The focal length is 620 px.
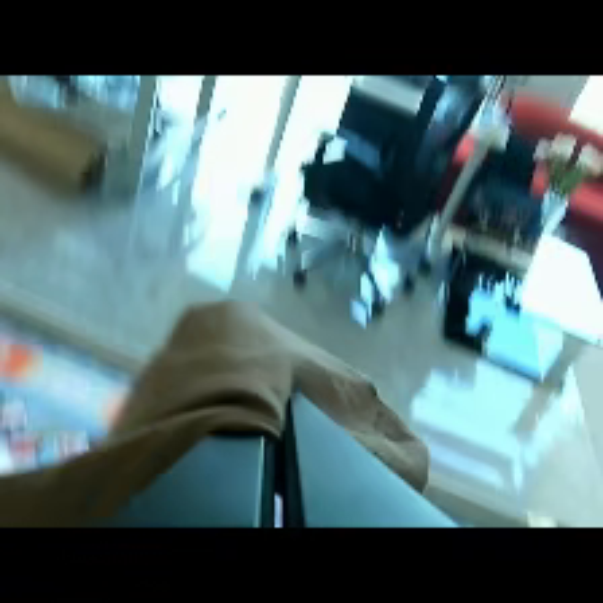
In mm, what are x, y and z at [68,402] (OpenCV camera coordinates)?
(-348, 122, 1112)

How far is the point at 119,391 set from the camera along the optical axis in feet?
3.881

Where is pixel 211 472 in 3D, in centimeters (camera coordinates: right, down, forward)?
(-0.9, 2.6, 11.5)

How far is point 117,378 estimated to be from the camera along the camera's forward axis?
1.212 metres

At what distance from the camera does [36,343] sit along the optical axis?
121.9cm

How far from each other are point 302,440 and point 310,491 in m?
0.023

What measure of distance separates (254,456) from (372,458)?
0.077 ft

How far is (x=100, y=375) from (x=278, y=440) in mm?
1113

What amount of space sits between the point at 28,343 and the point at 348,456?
3.893 ft

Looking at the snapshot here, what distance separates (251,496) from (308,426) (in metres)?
0.034

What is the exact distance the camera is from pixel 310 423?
14.0 centimetres

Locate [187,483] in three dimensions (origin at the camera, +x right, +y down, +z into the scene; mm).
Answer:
(-13, 27, 111)

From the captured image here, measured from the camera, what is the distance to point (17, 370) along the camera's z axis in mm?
1135

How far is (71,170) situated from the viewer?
214.7cm

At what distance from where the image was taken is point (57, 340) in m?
1.242

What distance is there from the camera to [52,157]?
2.139 m

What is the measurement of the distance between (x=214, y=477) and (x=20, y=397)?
105.8cm

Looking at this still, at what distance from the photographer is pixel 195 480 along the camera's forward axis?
0.112 metres
